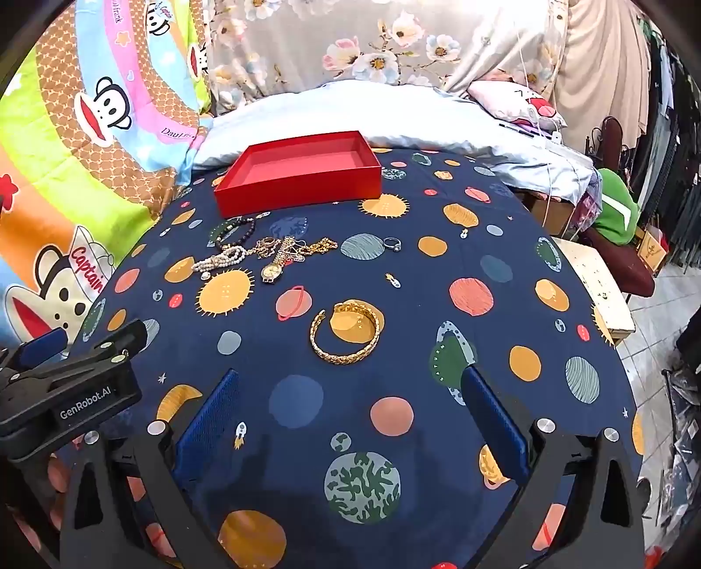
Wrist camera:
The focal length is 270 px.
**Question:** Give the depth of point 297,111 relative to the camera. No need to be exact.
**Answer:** 78 cm, roughly.

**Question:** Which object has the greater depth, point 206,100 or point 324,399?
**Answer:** Probably point 206,100.

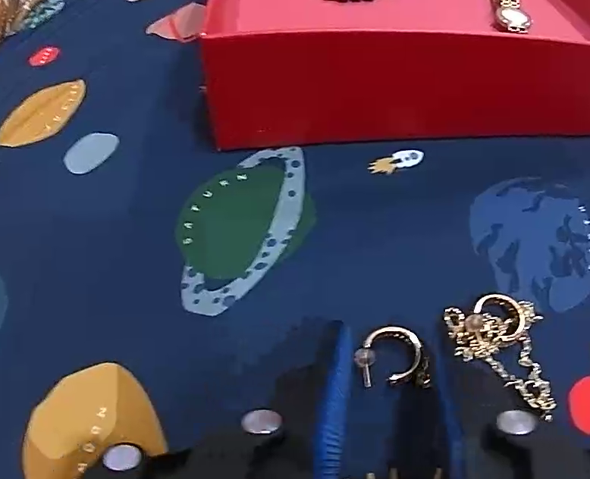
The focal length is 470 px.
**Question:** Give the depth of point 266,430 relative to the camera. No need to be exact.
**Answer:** 8 cm, roughly.

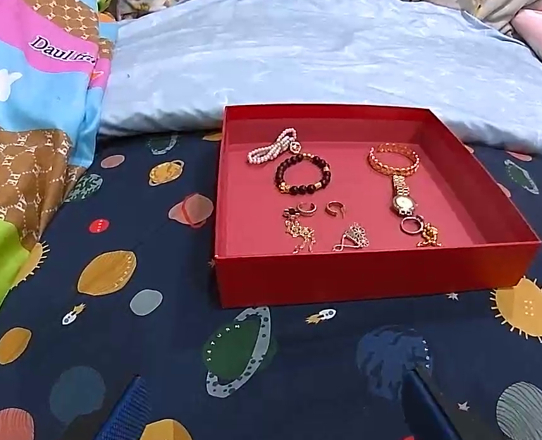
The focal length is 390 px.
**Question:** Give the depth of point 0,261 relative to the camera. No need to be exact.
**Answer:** 28 cm, roughly.

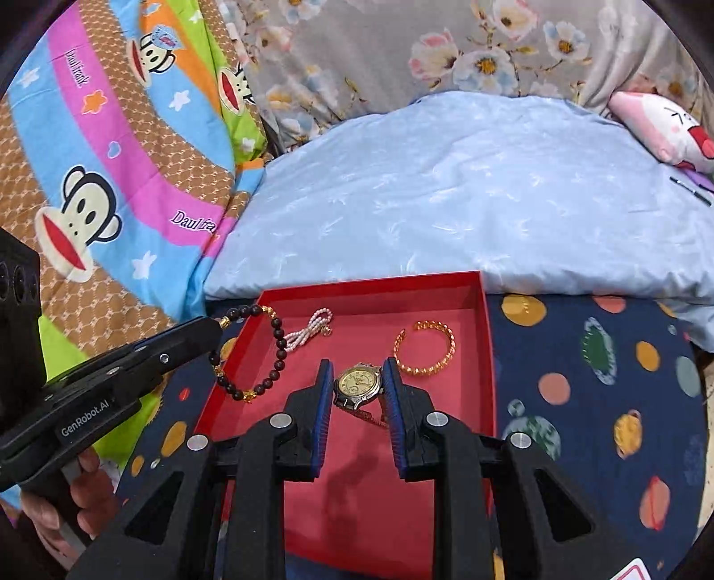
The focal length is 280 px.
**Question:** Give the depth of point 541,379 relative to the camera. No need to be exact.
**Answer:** 19 cm, roughly.

